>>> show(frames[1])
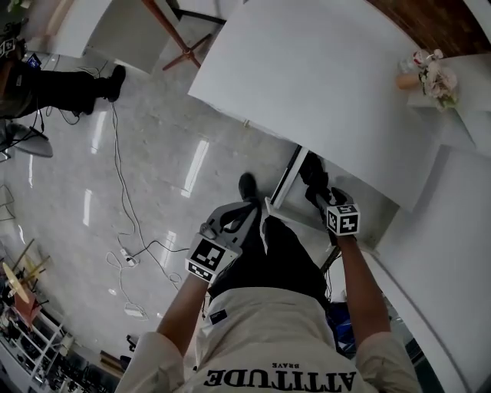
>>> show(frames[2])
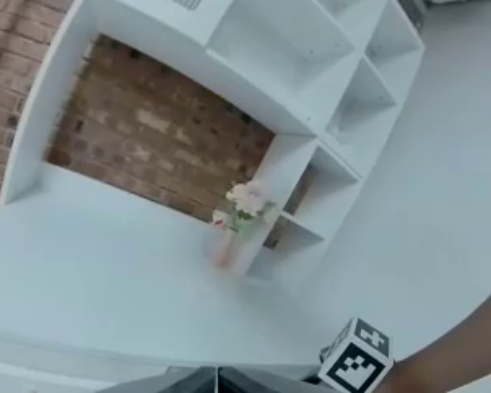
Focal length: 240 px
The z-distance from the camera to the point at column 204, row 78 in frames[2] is 28.8 inches.
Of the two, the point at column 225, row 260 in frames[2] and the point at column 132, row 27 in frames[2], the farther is the point at column 225, row 260 in frames[2].
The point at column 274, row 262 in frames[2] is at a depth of 40.5 inches.
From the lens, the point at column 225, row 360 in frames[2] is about 13.9 inches away.
